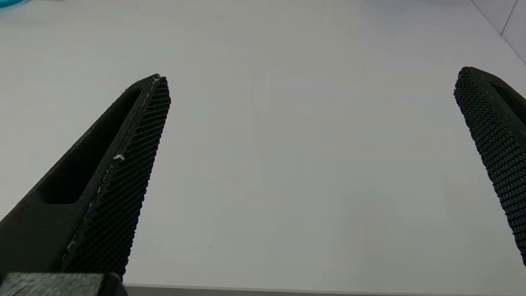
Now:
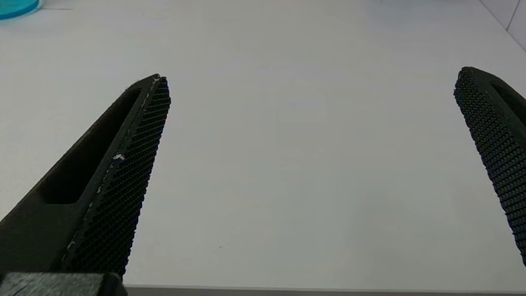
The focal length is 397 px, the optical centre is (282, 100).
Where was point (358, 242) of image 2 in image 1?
[350, 244]
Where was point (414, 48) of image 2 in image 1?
[409, 50]
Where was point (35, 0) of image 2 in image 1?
out of view
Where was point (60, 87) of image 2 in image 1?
[51, 80]
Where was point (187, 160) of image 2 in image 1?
[179, 158]
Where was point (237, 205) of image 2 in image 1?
[229, 205]
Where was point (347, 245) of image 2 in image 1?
[340, 247]
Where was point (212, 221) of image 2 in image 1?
[203, 220]
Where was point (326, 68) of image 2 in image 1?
[321, 68]
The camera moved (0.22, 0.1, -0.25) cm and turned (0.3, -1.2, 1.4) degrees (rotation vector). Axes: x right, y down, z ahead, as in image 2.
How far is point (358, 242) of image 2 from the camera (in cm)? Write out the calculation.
Same point in image 1: (350, 244)
Lens distortion: small
With the camera's turn undone = (350, 244) rotated by (-0.3, 1.2, -1.4) degrees = (362, 245)
Disparity in x = 362 − 358 = 4 px, too small to triangulate
Estimated depth ≈ 23.4 cm
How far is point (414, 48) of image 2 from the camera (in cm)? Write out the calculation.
Same point in image 1: (409, 50)
Lens distortion: small
With the camera's turn undone = (409, 50) rotated by (-0.3, 1.2, -1.4) degrees = (417, 49)
Disparity in x = 417 − 414 = 3 px, too small to triangulate
Estimated depth ≈ 41.2 cm
